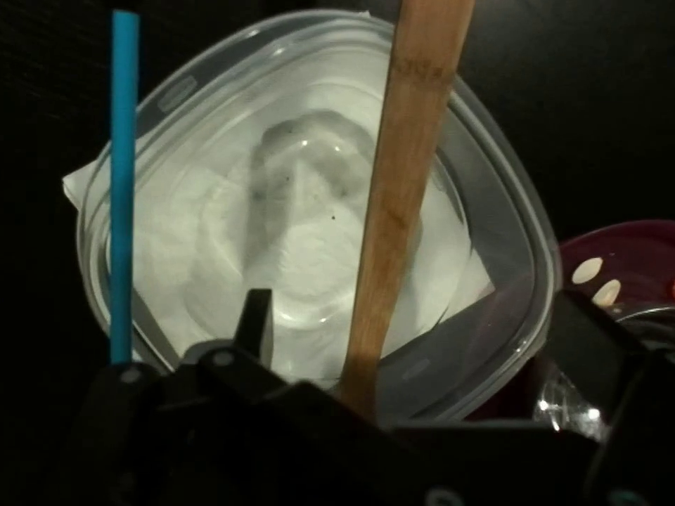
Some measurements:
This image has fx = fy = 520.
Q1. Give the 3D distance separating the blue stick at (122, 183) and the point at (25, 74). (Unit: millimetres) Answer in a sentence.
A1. A straight line from the blue stick at (122, 183) to the point at (25, 74) would be 128 mm long.

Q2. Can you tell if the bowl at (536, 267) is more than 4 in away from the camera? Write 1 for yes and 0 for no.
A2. 1

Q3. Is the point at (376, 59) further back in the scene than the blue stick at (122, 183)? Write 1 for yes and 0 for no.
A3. 1

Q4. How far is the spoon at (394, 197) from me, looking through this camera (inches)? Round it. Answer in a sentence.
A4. The spoon at (394, 197) has a depth from the camera of 6 in.

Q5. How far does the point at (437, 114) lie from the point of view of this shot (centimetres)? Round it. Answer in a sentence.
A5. The depth of the point at (437, 114) is 16 cm.

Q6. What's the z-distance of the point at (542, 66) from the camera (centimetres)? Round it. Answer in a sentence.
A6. Along the camera's viewing axis, the point at (542, 66) is 26 cm out.

